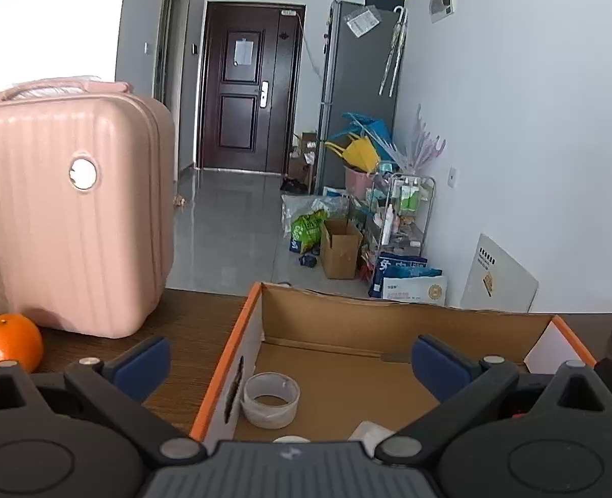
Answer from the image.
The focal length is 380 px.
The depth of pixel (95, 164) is 0.9 ft.
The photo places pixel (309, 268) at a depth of 7.6 ft.
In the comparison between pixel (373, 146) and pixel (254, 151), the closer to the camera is pixel (373, 146).
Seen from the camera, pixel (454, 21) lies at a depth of 5.2 ft.
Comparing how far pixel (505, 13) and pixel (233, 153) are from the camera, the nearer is pixel (505, 13).
